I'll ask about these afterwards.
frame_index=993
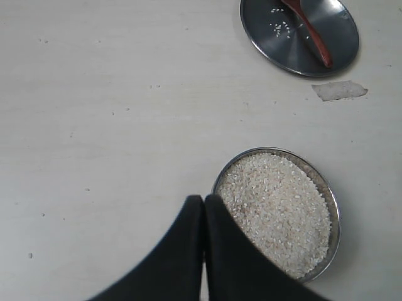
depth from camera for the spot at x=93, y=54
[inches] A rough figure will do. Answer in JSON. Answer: {"answer_in": 17}
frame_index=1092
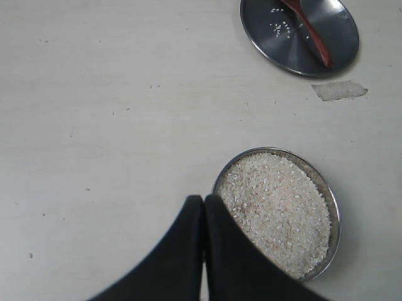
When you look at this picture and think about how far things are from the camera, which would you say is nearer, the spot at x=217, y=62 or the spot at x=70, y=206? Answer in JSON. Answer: {"answer": "spot at x=70, y=206"}
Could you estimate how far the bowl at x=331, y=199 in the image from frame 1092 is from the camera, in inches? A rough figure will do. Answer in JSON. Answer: {"answer_in": 14}
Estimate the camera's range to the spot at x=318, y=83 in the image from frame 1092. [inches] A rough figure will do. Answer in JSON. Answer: {"answer_in": 19}
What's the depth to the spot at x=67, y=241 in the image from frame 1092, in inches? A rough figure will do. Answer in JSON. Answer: {"answer_in": 13}
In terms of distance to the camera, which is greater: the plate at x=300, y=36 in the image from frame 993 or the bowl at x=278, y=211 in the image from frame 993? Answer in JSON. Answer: {"answer": "plate"}
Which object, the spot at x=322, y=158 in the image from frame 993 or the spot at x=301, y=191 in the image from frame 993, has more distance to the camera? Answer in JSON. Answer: {"answer": "spot at x=322, y=158 in the image from frame 993"}
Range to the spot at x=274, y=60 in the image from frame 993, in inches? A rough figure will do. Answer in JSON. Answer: {"answer_in": 18}
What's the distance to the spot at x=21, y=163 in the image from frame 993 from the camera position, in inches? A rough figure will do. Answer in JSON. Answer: {"answer_in": 14}
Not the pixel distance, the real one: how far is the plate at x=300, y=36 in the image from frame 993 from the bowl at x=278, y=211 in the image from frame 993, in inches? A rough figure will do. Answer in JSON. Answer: {"answer_in": 12}
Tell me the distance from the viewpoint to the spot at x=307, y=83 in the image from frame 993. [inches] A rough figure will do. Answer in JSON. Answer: {"answer_in": 19}
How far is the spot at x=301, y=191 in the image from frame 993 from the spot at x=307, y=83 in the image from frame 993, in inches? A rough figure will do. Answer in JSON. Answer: {"answer_in": 8}
